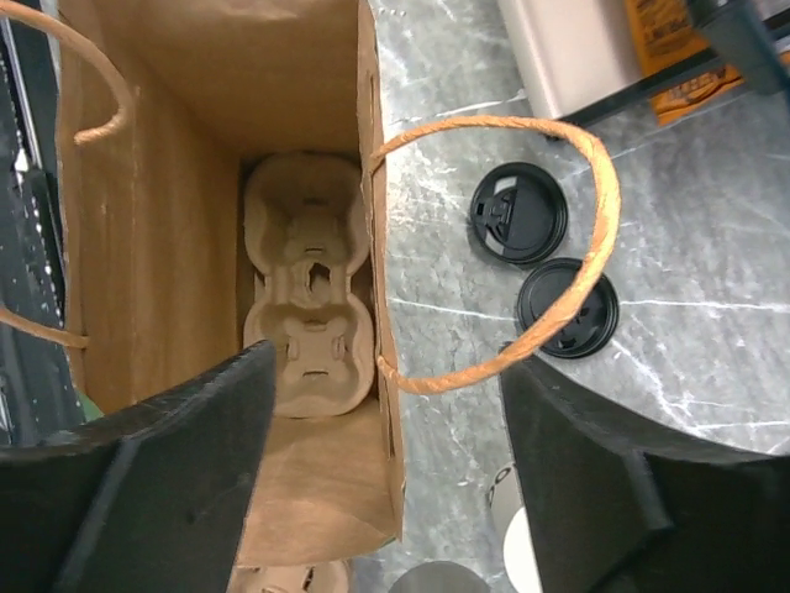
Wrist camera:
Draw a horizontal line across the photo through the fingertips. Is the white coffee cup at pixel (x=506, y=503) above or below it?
Below
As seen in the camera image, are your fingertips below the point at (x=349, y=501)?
Nope
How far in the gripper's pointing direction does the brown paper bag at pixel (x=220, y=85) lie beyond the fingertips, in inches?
Around 6.7 in
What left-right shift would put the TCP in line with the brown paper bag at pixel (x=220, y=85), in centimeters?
9.5 cm to the left
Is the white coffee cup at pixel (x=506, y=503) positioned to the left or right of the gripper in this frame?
Right
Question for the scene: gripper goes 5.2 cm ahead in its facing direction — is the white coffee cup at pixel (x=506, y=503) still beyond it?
Nope
